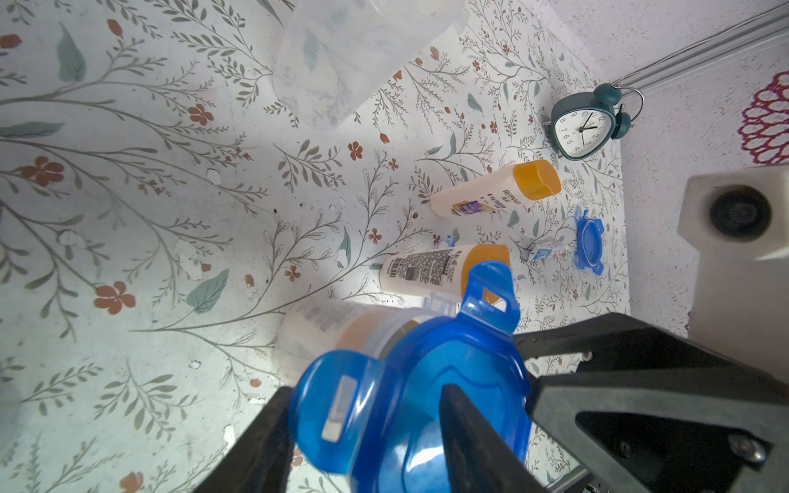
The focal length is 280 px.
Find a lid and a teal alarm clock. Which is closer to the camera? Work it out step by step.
Lid: pixel (365, 403), depth ≈ 8.5 cm
Teal alarm clock: pixel (587, 122), depth ≈ 43.4 cm
Compare the depths: 8.5 < 43.4
Closer to the camera: lid
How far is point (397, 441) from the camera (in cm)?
8.7
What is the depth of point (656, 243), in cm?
61.8
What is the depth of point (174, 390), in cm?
17.8
